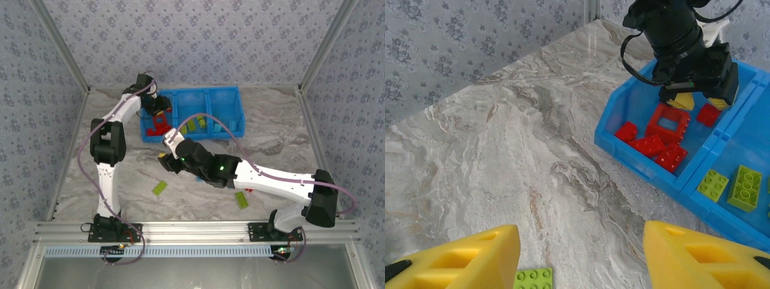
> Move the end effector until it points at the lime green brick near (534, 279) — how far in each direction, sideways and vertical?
Left 0.056 metres, then down 0.203 metres
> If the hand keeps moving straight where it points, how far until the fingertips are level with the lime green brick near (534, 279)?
0.122 metres
